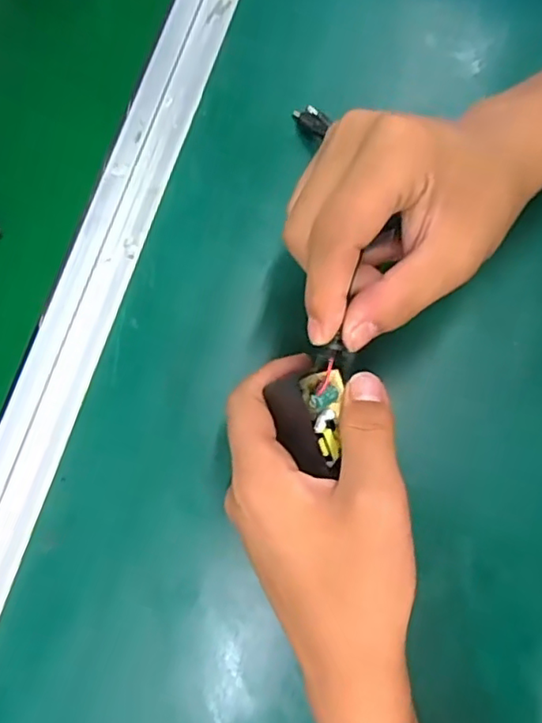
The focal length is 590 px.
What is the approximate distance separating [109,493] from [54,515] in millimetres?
31

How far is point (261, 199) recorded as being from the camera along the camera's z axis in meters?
0.375

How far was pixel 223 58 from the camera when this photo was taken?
0.395 meters

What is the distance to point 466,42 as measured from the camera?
408mm

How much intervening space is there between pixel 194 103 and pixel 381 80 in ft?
0.402

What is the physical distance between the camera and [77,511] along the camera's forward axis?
32.0 cm

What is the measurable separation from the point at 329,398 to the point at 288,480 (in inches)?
1.69

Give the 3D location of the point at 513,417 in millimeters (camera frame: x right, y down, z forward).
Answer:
(140, 34, 347)

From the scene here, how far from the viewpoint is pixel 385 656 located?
0.240 metres

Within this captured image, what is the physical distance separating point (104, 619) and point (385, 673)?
5.99 inches

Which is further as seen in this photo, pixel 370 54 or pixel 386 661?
pixel 370 54

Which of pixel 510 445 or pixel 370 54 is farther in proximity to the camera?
pixel 370 54

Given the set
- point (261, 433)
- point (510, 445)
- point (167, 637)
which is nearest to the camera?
point (261, 433)

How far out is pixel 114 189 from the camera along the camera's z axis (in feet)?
1.227

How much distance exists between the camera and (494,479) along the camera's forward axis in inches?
13.41

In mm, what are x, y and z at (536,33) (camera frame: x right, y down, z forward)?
(174, -213, 405)

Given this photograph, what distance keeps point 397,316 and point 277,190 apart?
0.152 m

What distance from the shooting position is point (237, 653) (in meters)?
0.307

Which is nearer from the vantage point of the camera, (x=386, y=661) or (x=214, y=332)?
(x=386, y=661)

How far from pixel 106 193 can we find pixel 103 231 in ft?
0.077

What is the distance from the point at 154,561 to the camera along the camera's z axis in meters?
0.318

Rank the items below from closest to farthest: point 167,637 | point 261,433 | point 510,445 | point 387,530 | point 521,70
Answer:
point 387,530 → point 261,433 → point 167,637 → point 510,445 → point 521,70

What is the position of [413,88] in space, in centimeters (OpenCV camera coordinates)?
(9.2, -17.5, 39.5)
